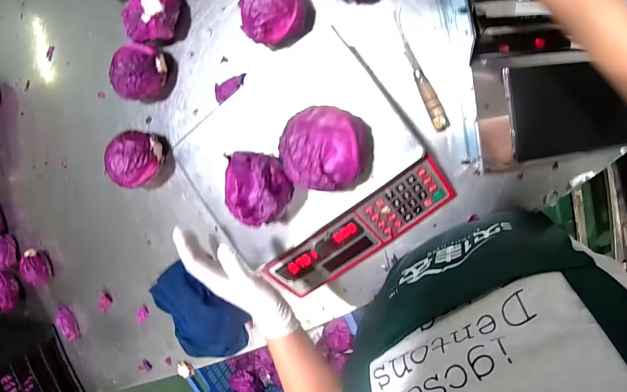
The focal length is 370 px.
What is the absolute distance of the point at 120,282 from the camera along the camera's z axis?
71.7cm

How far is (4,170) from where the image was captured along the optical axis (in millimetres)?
779

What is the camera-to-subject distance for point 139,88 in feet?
1.835

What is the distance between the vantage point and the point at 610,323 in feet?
0.549

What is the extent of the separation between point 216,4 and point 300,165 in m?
0.382

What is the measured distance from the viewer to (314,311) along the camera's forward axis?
64.1 centimetres

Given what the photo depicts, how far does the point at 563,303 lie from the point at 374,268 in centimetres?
41.2

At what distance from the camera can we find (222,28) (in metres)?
0.592

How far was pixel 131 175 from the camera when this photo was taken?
22.54 inches

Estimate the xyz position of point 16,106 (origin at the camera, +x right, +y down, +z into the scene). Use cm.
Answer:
(-77.4, -20.2, 71.0)

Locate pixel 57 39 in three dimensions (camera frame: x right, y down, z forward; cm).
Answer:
(-59.8, -33.4, 65.0)

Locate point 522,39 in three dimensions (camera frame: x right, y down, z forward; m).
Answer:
(0.261, -0.194, 0.387)

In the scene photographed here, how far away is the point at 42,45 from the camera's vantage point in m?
0.659

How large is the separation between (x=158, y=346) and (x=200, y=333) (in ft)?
0.544

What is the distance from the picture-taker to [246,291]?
0.413 meters

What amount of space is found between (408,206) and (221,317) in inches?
14.78
